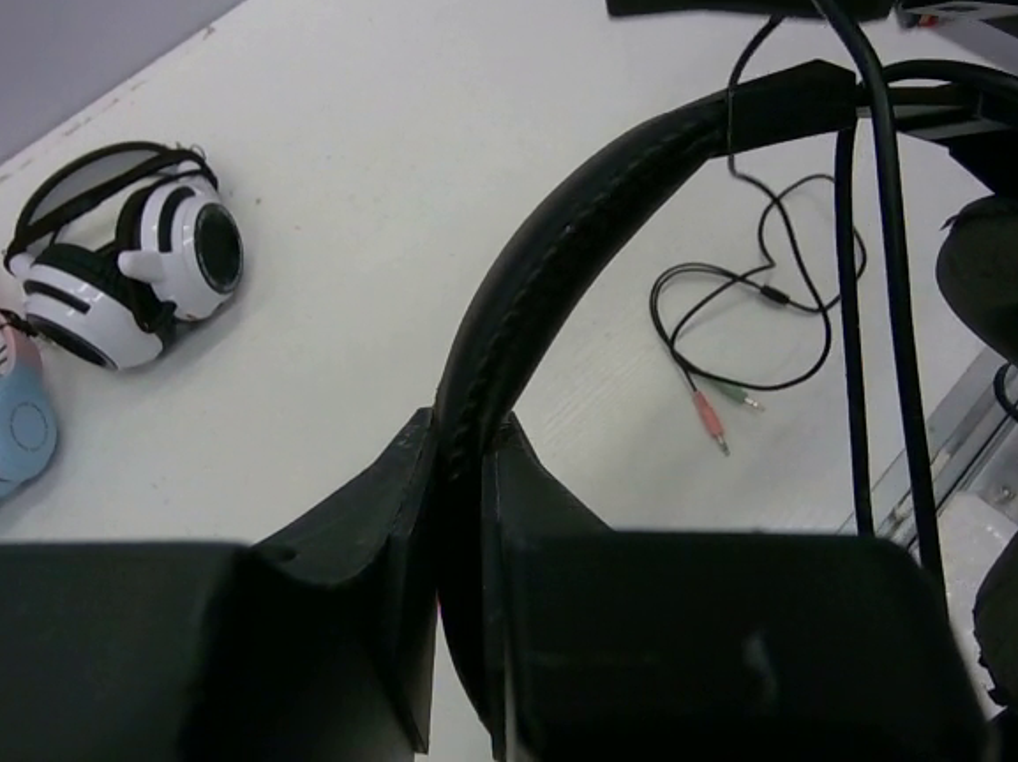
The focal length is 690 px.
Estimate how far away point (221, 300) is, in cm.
49.4
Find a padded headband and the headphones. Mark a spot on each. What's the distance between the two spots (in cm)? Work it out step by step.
Padded headband: pixel (159, 157), depth ≈ 52.6 cm
Headphones: pixel (112, 304), depth ≈ 44.1 cm
Difference in the image plane ≈ 11.8 cm
Depth difference = 52.6 - 44.1 = 8.5 cm
Straight-line distance = √(difference in the image plane² + depth difference²) = √(11.8² + 8.5²) = 14.5 cm
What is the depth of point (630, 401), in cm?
48.2
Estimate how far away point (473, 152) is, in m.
0.579
